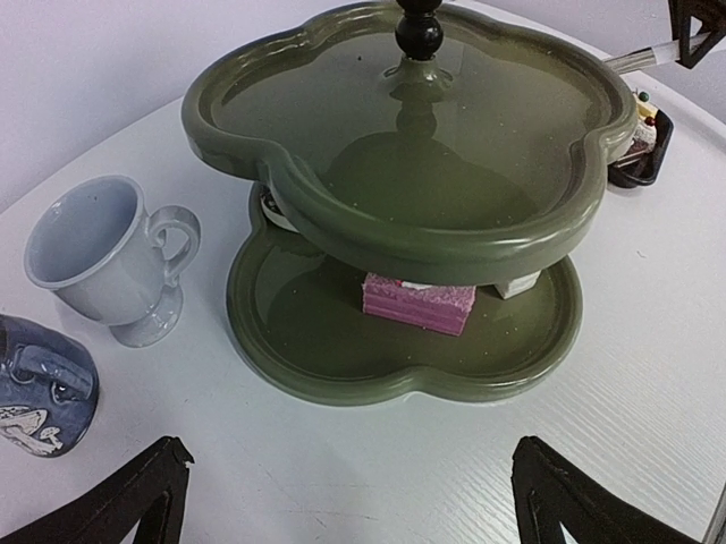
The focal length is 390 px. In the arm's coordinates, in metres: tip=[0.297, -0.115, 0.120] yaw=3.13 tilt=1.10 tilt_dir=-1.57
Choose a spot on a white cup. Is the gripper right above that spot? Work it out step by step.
White cup: at (94, 246)
Where the gripper would land: (359, 493)
Offset right in the picture ~ -0.182 m
Offset up in the picture ~ 0.135 m
Picture right, in the arm's axes = (cos(yaw), sin(yaw)) = (cos(3.13), sin(3.13)) = (-1.000, 0.012)
Picture up, in the arm's axes = (-sin(yaw), cos(yaw)) = (-0.012, -1.000)
Move = offset right * picture right + offset up * picture up = -0.182 * (-1.000, 0.012) + 0.135 * (-0.012, -1.000) = (0.180, -0.137) m
New position = tip + move = (0.297, -0.115) + (0.180, -0.137) = (0.477, -0.252) m
Length of the move = sqrt(0.180**2 + (-0.137)**2) = 0.226 m
Lined up (within 0.02 m)? 0.226 >= 0.02, so no
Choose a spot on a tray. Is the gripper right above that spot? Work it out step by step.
Tray: at (303, 333)
Where the gripper would land: (359, 493)
Offset right in the picture ~ -0.035 m
Offset up in the picture ~ 0.099 m
Picture right, in the arm's axes = (cos(yaw), sin(yaw)) = (cos(3.13), sin(3.13)) = (-1.000, 0.012)
Picture up, in the arm's axes = (-sin(yaw), cos(yaw)) = (-0.012, -1.000)
Move = offset right * picture right + offset up * picture up = -0.035 * (-1.000, 0.012) + 0.099 * (-0.012, -1.000) = (0.034, -0.099) m
New position = tip + move = (0.297, -0.115) + (0.034, -0.099) = (0.331, -0.214) m
Length of the move = sqrt(0.034**2 + (-0.099)**2) = 0.105 m
Lined up (within 0.02 m)? 0.105 >= 0.02, so no
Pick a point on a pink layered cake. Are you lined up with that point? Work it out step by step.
Pink layered cake: at (429, 306)
Where the gripper would land: (359, 493)
Offset right in the picture ~ 0.043 m
Offset up in the picture ~ 0.104 m
Picture right, in the arm's axes = (cos(yaw), sin(yaw)) = (cos(3.13), sin(3.13)) = (-1.000, 0.012)
Picture up, in the arm's axes = (-sin(yaw), cos(yaw)) = (-0.012, -1.000)
Move = offset right * picture right + offset up * picture up = 0.043 * (-1.000, 0.012) + 0.104 * (-0.012, -1.000) = (-0.044, -0.103) m
New position = tip + move = (0.297, -0.115) + (-0.044, -0.103) = (0.253, -0.218) m
Length of the move = sqrt((-0.044)**2 + (-0.103)**2) = 0.112 m
Lined up (within 0.02 m)? 0.112 >= 0.02, so no
